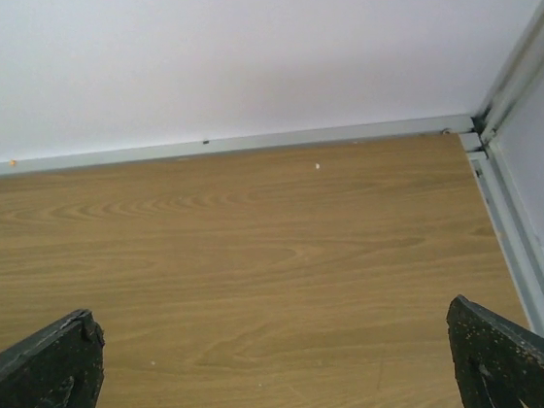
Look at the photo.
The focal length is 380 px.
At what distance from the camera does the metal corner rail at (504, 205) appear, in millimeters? 430 millimeters.
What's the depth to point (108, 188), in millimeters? 471 millimeters.
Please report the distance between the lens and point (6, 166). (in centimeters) 52.0 centimeters.
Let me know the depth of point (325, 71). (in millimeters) 412 millimeters.
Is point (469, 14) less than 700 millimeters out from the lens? Yes.
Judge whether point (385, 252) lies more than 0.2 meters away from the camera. Yes.
